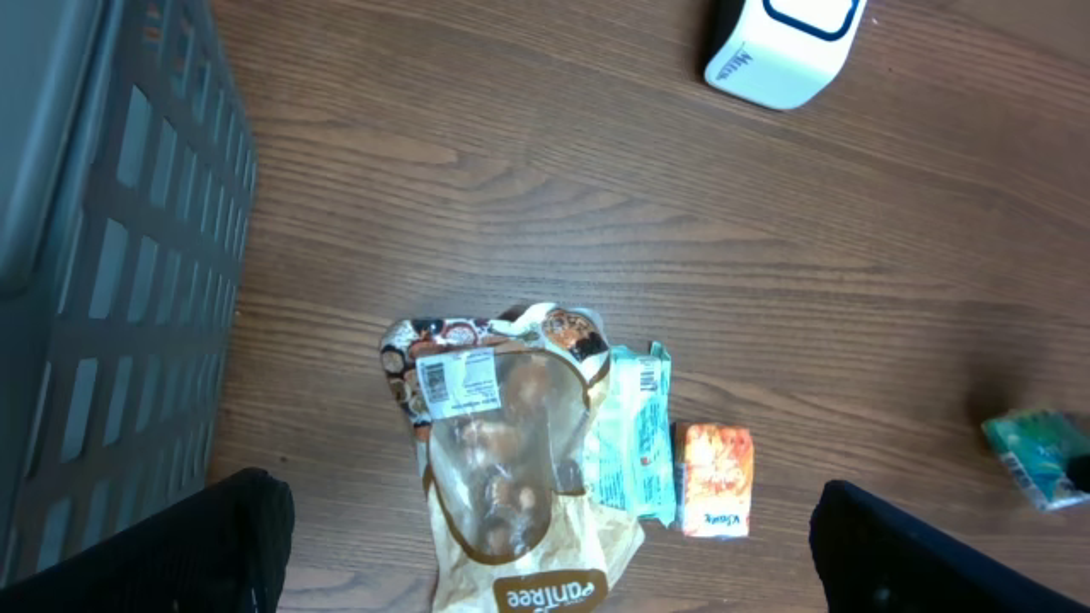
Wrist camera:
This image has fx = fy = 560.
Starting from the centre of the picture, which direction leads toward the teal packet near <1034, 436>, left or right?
Right
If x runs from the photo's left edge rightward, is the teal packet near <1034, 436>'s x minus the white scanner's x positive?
Yes
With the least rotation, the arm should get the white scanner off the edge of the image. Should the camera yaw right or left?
Left
